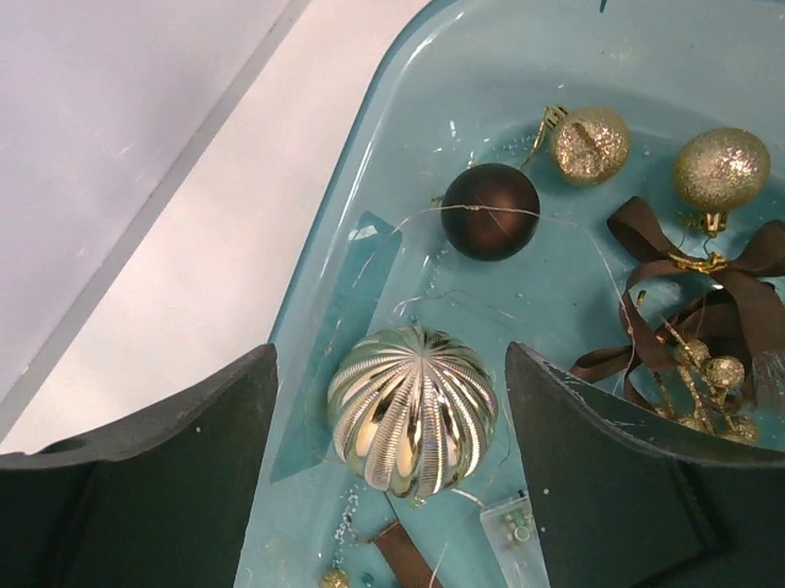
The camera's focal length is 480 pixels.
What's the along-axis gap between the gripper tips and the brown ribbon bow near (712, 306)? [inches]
1.9
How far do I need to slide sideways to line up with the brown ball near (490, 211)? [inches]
1.8 to the right
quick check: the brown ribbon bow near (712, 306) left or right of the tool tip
right
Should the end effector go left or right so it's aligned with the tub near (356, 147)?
left
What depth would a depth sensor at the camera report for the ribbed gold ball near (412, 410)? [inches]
7.4
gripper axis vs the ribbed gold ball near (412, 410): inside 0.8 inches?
No.
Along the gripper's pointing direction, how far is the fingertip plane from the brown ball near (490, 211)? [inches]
3.3
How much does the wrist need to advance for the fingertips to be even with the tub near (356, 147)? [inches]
3.4
